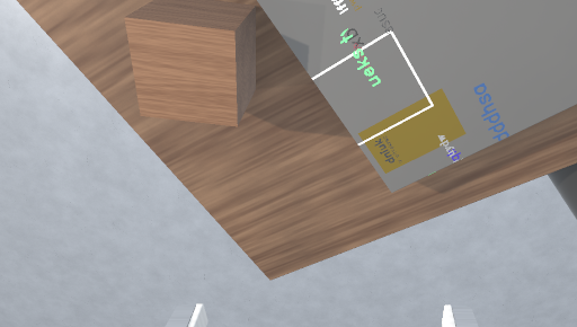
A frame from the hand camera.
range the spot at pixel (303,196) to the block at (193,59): 16.4 cm
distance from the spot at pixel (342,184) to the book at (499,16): 18.1 cm
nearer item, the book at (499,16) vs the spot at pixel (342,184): the book at (499,16)
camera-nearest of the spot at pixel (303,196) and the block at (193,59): the block at (193,59)
